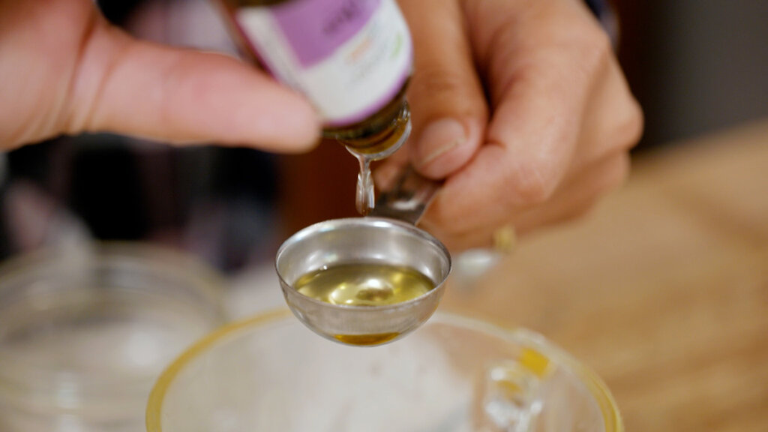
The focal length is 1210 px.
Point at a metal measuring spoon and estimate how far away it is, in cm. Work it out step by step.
Pixel: (369, 248)
Edge pixels: (299, 319), (438, 188)
Span in pixels = sqrt((438 - 299)^2 + (319 - 188)^2) = 191 px
Real span: about 4.9 cm
Distance = focal length * real span / span in pixels = 1210 * 4.9 / 191 = 31.0 cm
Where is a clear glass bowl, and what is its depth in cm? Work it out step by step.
Pixel: (377, 384)
Edge pixels: (158, 380), (604, 384)
Span in pixels = sqrt((604 - 158)^2 + (384 - 380)^2) = 446 px
Real span: about 11.8 cm
Distance = focal length * real span / span in pixels = 1210 * 11.8 / 446 = 32.0 cm
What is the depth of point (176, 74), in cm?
30.0
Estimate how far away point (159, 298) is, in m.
0.438
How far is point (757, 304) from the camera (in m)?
0.477
